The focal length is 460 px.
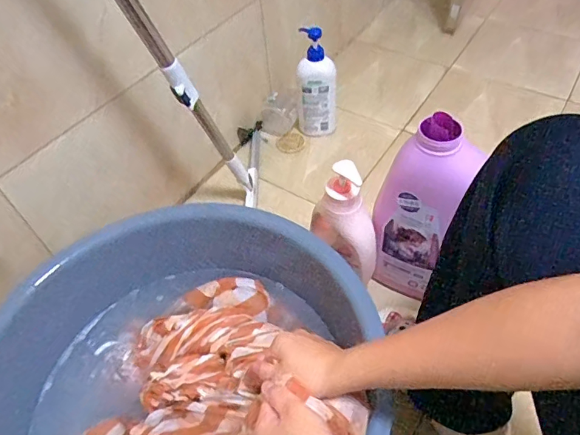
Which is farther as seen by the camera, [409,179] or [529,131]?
[409,179]

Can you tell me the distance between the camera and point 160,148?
85.7cm

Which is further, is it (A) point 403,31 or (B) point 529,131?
(A) point 403,31

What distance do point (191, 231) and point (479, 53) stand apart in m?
1.031

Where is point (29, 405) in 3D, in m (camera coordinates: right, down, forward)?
(-0.353, 0.255, 0.646)

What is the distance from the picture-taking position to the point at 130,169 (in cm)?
82.1

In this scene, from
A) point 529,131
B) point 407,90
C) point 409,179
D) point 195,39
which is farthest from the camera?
point 407,90

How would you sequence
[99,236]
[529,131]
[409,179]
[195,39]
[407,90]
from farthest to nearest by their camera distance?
[407,90] → [195,39] → [99,236] → [409,179] → [529,131]

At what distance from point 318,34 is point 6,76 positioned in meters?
0.543

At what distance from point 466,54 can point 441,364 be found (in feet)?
3.910

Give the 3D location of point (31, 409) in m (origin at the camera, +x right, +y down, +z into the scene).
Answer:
(-0.351, 0.260, 0.646)

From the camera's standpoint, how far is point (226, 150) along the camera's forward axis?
2.691 ft

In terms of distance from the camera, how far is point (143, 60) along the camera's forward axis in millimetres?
716

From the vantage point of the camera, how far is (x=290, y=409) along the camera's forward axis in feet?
1.310

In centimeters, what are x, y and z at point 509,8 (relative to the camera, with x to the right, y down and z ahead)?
(55.7, -53.1, 114.9)

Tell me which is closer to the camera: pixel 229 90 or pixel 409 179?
pixel 409 179

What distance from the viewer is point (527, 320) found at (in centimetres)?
31.7

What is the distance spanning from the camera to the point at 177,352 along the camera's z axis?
64.5cm

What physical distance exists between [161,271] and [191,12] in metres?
0.444

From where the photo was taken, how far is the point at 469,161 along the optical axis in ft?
1.888

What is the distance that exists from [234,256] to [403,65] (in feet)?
2.178

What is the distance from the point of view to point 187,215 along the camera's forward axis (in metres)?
0.696

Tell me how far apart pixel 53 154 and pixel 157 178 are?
0.220 m
